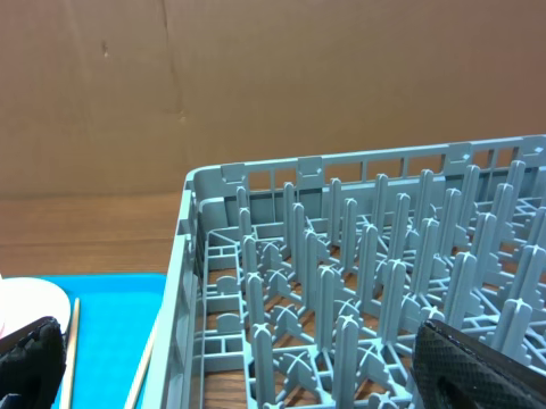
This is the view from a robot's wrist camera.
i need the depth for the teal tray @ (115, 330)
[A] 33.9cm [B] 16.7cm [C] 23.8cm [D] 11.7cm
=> [A] 33.9cm
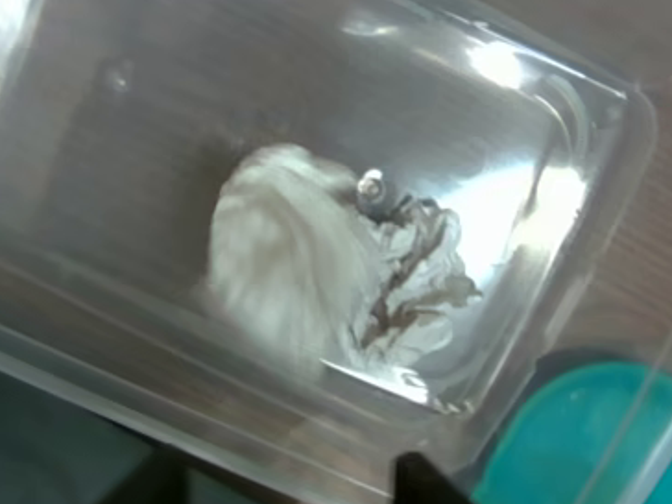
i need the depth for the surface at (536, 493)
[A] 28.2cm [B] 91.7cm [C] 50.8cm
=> [A] 28.2cm
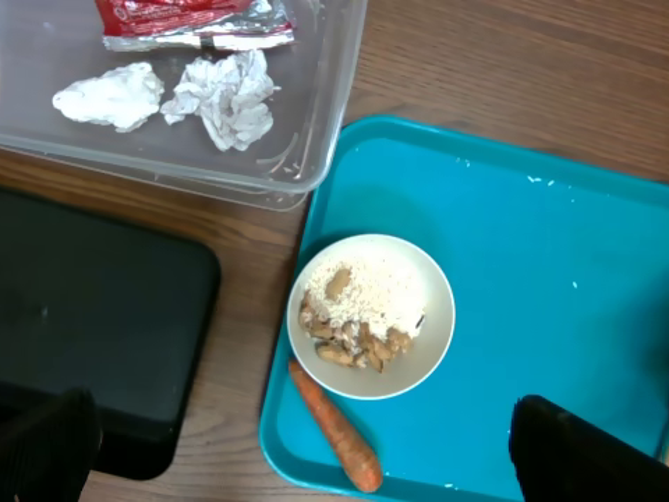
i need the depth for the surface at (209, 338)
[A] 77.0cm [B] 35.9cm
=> [B] 35.9cm
